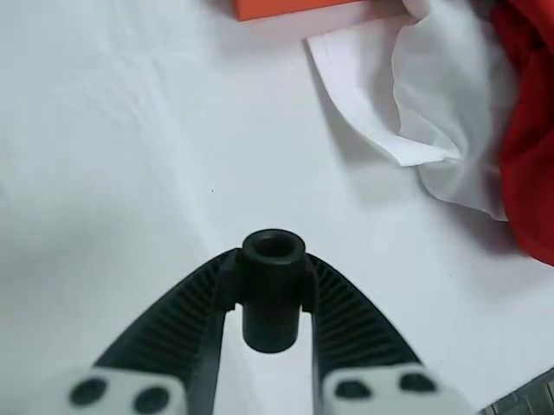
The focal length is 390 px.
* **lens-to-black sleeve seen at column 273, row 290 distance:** 4.9 inches
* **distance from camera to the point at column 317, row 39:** 10.2 inches
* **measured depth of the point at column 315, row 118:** 10.1 inches
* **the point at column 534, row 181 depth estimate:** 8.9 inches
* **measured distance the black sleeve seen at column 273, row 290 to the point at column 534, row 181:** 7.2 inches
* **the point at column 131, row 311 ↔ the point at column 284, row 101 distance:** 6.3 inches
